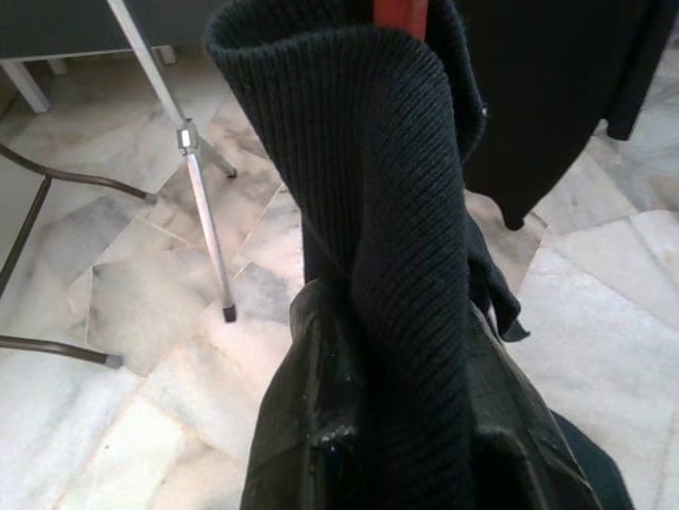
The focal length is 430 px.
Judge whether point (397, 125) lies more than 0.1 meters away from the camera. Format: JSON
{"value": false}
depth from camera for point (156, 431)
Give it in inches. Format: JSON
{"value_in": 30.8}
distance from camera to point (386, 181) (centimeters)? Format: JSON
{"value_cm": 6.0}
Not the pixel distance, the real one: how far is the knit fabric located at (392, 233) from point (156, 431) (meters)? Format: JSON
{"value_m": 0.867}
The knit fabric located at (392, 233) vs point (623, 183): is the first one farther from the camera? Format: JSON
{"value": false}
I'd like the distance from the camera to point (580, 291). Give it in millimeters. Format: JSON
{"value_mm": 931}
